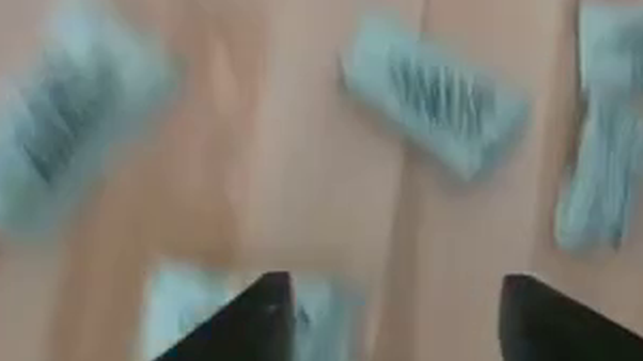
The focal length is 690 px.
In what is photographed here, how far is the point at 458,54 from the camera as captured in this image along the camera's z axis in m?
0.204

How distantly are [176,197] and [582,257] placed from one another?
12.5 cm

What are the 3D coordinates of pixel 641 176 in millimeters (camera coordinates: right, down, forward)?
(102, -1, 218)

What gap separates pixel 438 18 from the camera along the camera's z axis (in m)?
0.203

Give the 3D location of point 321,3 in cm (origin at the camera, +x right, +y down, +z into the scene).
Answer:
(0.0, -5.0, 19.4)

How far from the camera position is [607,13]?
0.216 meters

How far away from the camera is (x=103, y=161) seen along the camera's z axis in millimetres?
178

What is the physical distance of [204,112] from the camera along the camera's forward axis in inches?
7.27

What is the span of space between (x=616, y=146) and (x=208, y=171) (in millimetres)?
124

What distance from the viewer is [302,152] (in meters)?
0.192

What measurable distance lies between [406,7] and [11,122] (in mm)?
111

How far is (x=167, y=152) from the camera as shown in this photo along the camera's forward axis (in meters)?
0.182

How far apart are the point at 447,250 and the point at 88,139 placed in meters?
0.104

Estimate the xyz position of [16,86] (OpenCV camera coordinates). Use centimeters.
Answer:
(-7.6, -2.3, 17.3)

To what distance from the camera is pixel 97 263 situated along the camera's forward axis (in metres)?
0.177

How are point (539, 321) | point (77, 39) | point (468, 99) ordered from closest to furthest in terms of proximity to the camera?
1. point (539, 321)
2. point (77, 39)
3. point (468, 99)

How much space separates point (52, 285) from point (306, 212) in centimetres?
6.8

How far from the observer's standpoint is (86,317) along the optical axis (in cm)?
17.6

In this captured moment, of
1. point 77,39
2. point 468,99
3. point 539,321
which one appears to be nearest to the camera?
point 539,321

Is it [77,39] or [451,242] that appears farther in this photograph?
[451,242]

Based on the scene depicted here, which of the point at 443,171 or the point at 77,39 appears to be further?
the point at 443,171

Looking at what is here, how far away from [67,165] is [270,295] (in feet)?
0.324
